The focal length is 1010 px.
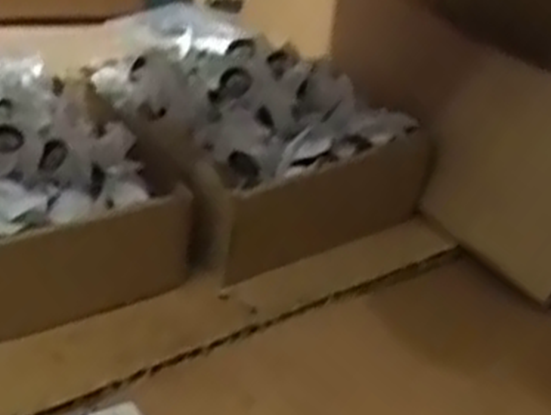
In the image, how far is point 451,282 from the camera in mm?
656

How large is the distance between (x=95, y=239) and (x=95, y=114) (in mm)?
126

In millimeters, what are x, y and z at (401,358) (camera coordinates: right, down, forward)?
(75, 90, 603)

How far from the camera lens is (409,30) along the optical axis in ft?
2.475

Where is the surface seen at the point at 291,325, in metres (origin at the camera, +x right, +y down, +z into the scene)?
(0.010, 0.073, 0.619)

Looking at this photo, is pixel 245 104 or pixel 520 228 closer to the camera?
pixel 245 104

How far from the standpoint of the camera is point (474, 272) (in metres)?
0.679

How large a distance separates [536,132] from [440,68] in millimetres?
86

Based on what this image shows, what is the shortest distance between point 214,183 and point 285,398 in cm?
13.7

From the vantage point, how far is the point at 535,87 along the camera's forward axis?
2.213 feet

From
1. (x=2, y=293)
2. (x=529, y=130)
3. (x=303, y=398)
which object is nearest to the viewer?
(x=303, y=398)

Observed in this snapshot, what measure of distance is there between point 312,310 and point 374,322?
0.041m

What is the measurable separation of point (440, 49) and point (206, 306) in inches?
10.30

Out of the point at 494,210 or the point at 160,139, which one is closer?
the point at 160,139

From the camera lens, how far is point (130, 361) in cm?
57.0

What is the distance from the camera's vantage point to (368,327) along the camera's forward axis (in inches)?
24.21

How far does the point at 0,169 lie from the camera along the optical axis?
59.7 cm

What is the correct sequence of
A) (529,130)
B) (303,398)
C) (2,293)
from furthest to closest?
(529,130)
(2,293)
(303,398)

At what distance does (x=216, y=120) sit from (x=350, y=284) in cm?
14.0

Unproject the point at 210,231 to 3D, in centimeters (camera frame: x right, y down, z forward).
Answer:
(-4.0, 1.5, 62.3)

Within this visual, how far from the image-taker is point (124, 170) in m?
0.642

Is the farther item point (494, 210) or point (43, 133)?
point (494, 210)

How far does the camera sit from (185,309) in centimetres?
60.8
